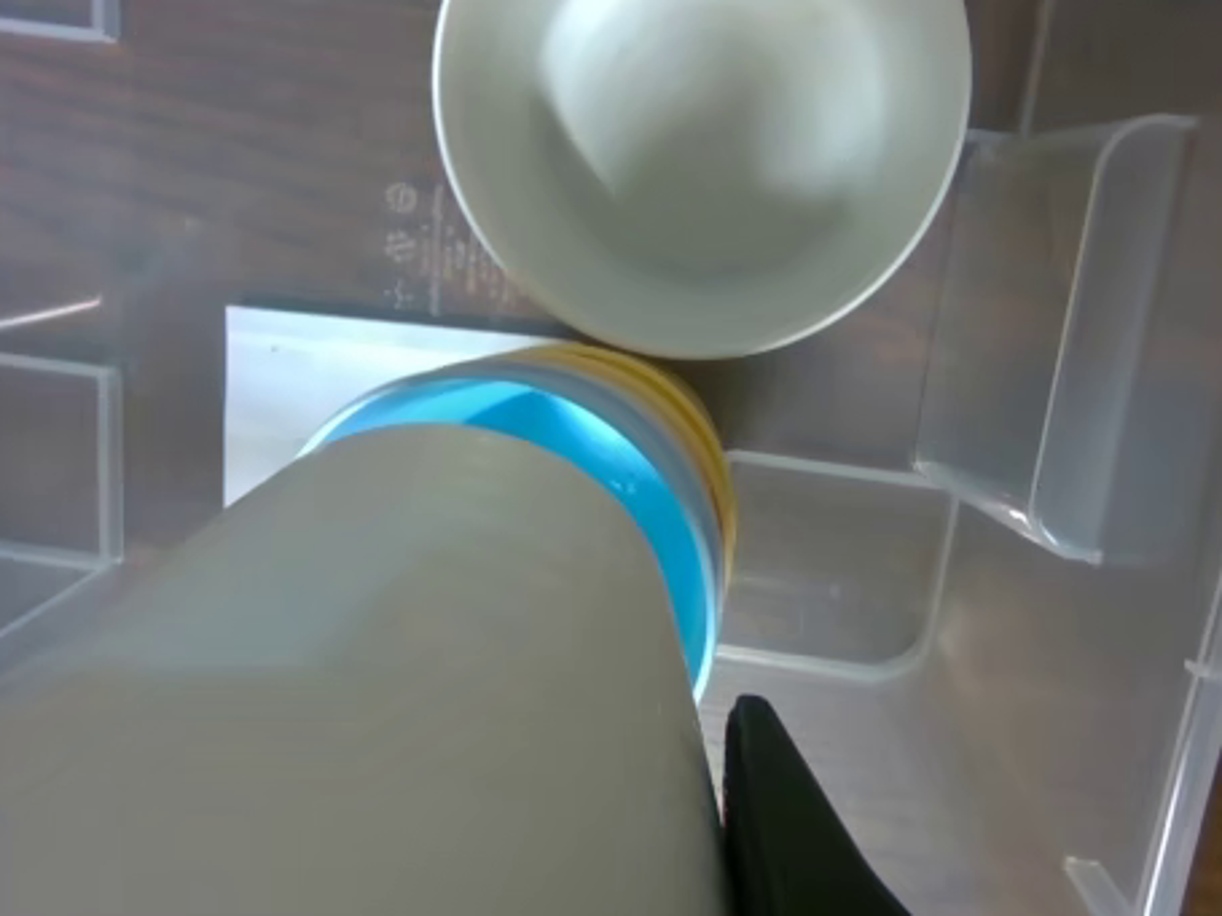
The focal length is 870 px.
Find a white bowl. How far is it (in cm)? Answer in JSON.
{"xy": [705, 114], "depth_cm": 25.1}
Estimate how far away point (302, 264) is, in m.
0.277
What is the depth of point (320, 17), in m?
0.260
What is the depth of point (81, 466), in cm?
29.6
